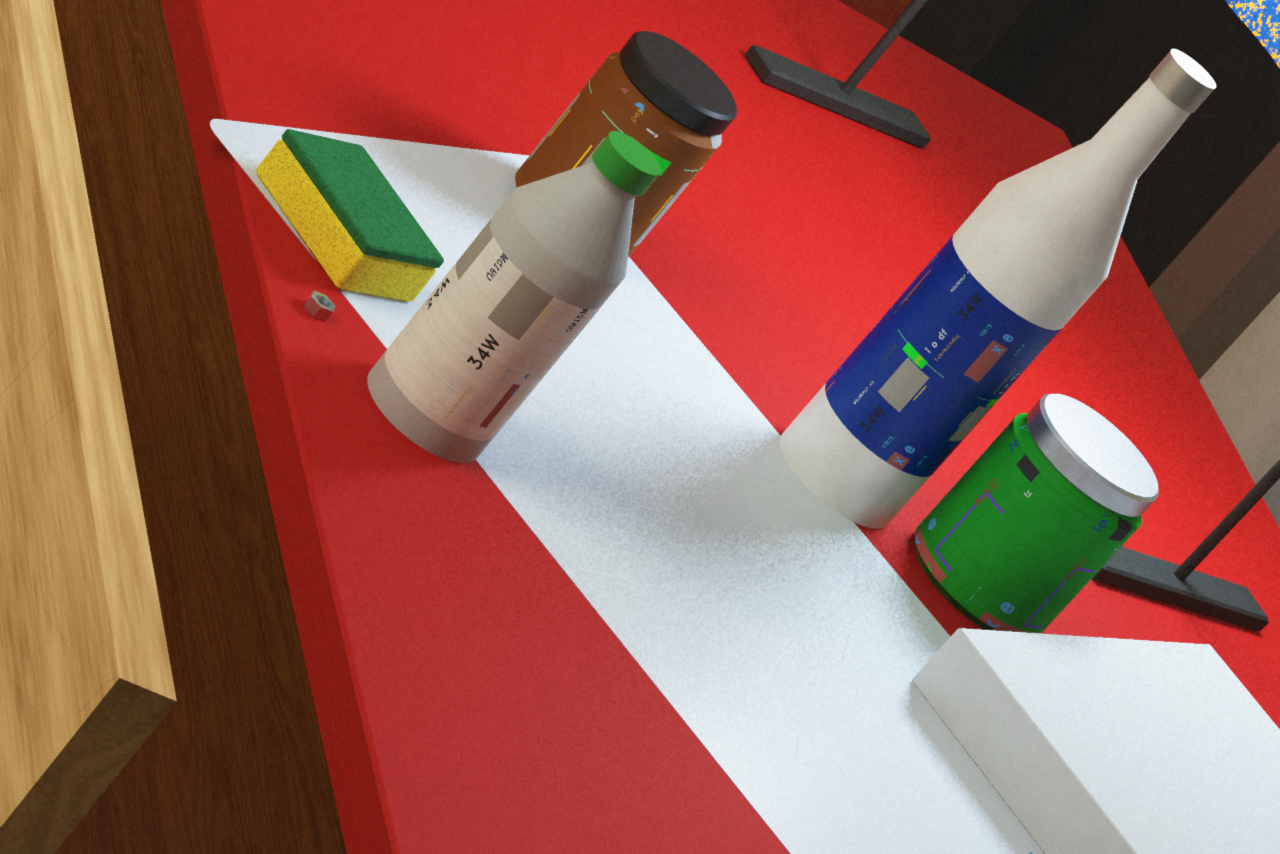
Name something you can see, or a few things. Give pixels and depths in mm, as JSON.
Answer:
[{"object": "nut", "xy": [319, 306], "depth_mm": 1855}, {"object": "jar", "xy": [1036, 516], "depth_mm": 2052}]

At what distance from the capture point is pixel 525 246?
1783 mm

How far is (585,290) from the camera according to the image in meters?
1.79

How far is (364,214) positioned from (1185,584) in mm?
634

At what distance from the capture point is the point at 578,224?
70.12 inches

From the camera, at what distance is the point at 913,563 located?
209.5cm

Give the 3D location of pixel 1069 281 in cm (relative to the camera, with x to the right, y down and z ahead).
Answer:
(22.3, -7.6, 201.6)

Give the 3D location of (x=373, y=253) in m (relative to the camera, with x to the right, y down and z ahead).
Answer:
(-0.130, -0.084, 1.888)

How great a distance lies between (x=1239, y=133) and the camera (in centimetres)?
434.7

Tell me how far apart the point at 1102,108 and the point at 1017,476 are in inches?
101.46

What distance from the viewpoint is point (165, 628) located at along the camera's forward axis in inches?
119.88

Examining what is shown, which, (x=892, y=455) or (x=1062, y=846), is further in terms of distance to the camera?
(x=892, y=455)

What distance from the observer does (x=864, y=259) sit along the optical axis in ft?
7.90

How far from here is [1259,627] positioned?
7.695 feet

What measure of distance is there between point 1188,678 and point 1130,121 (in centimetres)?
31.6

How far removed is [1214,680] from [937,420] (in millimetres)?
225

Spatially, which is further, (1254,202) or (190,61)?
(1254,202)

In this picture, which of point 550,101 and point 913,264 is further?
point 913,264
